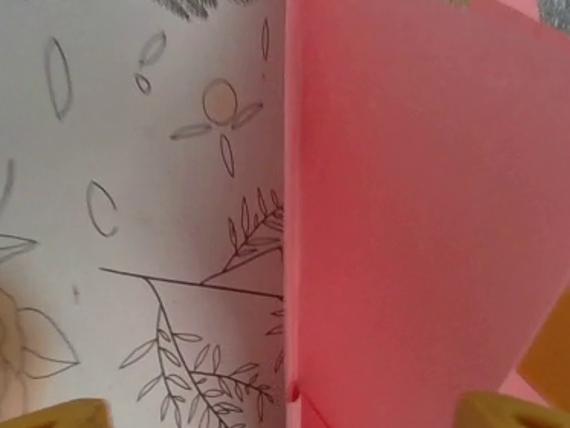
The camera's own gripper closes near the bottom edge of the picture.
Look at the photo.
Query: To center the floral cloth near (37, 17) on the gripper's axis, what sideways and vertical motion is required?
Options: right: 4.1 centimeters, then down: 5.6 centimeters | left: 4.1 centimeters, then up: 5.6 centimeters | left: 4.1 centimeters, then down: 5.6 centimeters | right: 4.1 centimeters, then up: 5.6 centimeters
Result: left: 4.1 centimeters, then up: 5.6 centimeters
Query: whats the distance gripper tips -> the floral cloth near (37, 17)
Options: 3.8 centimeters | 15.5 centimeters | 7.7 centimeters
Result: 7.7 centimeters
